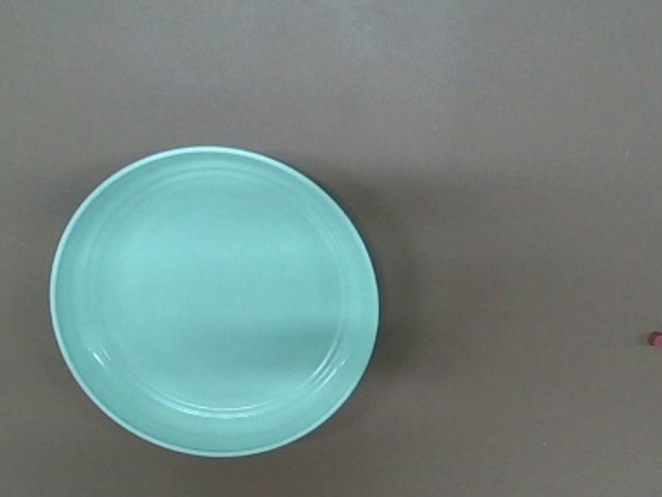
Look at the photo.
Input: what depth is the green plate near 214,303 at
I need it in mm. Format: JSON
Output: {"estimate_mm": 430}
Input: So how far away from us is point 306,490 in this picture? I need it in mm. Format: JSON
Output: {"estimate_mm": 466}
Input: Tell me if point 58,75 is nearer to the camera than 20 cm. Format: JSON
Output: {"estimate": false}
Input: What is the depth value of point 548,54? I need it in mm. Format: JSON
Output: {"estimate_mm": 403}
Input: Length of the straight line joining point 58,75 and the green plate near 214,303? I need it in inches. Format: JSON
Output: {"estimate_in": 6.5}
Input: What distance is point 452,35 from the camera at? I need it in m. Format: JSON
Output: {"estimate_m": 0.399}
